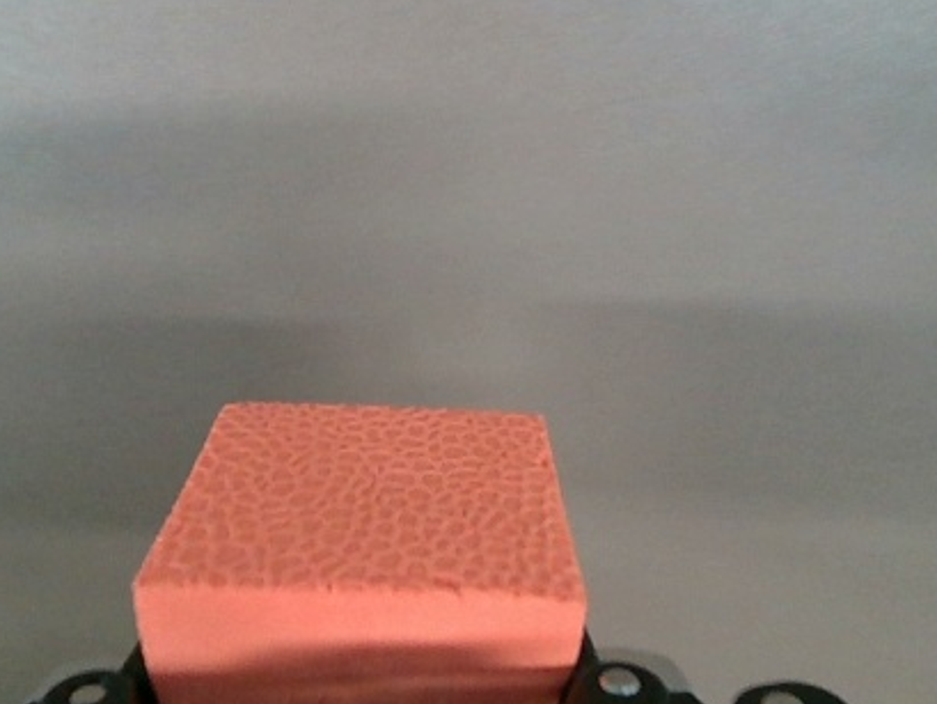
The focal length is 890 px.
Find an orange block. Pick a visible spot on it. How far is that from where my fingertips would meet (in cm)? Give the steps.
Where the fingertips would meet: pixel (375, 599), depth ~ 16.4 cm
Orange block: pixel (360, 595), depth ~ 11.3 cm
Forward = object depth - fingertip depth = 11.3 - 16.4 = -5.1 cm
Right of the fingertips ~ 0.1 cm
Down from the fingertips ~ -1.9 cm
Distance = sqrt(forward**2 + right**2 + down**2) = sqrt((-5.1)**2 + 0.1**2 + (-1.9)**2) = 5.4 cm
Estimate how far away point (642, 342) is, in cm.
27.5
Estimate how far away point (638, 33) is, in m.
0.25
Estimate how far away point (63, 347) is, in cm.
28.8
